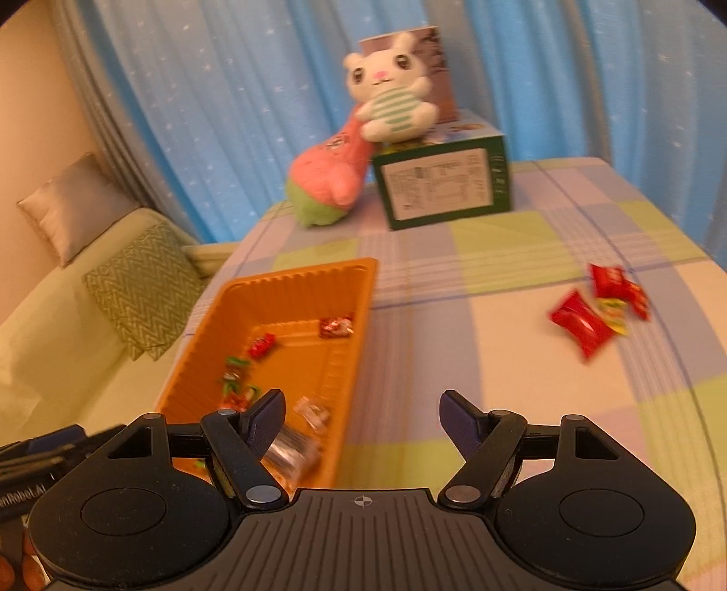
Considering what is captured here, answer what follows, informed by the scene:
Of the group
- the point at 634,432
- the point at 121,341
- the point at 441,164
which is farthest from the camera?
the point at 121,341

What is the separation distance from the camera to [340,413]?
248 mm

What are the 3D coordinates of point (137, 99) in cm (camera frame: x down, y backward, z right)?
(-84.0, -90.6, -87.4)

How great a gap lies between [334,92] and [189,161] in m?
0.68

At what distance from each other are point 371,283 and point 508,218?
0.28 m

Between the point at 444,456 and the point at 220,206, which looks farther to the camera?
the point at 220,206

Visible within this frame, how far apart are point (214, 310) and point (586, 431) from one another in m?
0.41

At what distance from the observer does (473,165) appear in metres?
0.45

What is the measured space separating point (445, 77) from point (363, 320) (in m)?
0.47

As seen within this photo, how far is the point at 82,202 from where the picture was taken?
98.3 cm

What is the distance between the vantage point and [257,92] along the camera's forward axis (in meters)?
0.79

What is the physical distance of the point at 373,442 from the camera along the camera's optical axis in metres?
0.29

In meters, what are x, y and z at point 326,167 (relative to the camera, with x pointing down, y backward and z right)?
(-0.259, -0.554, -0.062)

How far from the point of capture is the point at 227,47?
70.6cm

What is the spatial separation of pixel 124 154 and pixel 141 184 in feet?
0.57

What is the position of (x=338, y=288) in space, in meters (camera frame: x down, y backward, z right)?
(-0.031, -0.401, -0.028)

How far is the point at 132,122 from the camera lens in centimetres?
98.7

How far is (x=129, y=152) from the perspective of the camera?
1.09m

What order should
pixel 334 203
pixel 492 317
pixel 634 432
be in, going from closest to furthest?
pixel 634 432 → pixel 492 317 → pixel 334 203

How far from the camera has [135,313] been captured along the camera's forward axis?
1.01 metres

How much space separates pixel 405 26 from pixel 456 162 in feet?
1.54

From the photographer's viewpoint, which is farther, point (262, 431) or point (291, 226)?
point (291, 226)

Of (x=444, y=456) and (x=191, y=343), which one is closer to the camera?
(x=444, y=456)
